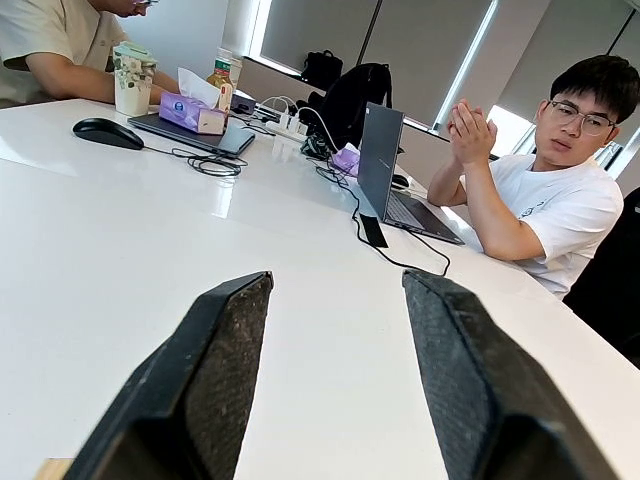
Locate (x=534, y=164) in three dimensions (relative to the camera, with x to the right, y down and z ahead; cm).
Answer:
(59.5, -27.8, 88.4)

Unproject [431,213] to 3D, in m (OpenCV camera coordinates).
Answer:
(0.318, -0.146, 0.945)

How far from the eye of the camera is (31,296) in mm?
242

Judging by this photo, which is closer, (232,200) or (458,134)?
(232,200)

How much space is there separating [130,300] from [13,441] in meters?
0.129

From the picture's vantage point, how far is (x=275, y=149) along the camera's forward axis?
0.989 metres

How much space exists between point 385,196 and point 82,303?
1.986 feet

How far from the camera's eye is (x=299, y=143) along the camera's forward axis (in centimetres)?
120.9

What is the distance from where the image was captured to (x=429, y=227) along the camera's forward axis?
797 millimetres

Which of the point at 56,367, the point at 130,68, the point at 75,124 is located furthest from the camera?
the point at 130,68

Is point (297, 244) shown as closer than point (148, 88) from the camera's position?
Yes

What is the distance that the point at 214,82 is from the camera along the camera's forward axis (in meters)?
0.802

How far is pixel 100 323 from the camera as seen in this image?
0.804 ft

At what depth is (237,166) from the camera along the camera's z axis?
690 mm

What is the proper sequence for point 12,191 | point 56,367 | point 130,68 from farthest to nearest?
point 130,68 → point 12,191 → point 56,367

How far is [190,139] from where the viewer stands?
69.5 cm

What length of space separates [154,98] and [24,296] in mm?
730

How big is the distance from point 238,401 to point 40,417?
0.633ft

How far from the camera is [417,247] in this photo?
26.23 inches

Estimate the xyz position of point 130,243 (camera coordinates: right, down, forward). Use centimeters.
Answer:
(-22.3, -1.9, 34.1)

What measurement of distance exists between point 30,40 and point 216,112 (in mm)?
448

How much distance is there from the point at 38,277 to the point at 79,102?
2.179 ft

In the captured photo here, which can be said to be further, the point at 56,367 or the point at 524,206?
the point at 524,206
